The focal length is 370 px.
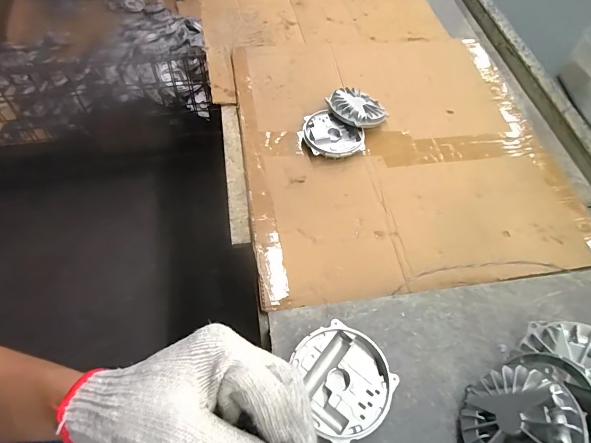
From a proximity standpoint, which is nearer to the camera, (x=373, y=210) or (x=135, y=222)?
(x=373, y=210)

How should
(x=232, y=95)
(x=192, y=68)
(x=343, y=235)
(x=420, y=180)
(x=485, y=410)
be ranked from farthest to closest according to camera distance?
1. (x=192, y=68)
2. (x=232, y=95)
3. (x=420, y=180)
4. (x=343, y=235)
5. (x=485, y=410)

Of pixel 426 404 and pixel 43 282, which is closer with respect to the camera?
pixel 426 404

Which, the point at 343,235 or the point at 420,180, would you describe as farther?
the point at 420,180

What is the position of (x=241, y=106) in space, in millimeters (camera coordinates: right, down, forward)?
(-105, -224, 722)

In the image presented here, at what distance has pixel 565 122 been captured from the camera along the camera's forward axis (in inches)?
28.89

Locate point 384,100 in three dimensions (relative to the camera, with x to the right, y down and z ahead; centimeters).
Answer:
(18.2, -24.9, 75.9)

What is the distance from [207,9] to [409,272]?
76.9cm

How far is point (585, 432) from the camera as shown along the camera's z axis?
0.310m

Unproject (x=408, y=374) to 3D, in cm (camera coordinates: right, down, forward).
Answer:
(12.7, 17.3, 41.8)

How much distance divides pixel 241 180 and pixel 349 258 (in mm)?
230

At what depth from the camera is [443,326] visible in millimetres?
449

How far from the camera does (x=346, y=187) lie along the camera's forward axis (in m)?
0.632

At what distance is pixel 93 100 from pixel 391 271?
4.226 feet

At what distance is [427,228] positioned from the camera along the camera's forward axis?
606 millimetres

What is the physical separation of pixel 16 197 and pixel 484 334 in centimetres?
161.3

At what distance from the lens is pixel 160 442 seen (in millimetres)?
198

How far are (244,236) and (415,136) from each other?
1.271 ft

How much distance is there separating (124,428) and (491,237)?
0.581 meters

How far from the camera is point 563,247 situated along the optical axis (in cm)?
60.1

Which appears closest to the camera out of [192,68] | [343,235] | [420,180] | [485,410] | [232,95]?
[485,410]

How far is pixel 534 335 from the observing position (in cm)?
42.0

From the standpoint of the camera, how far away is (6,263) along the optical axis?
4.622ft
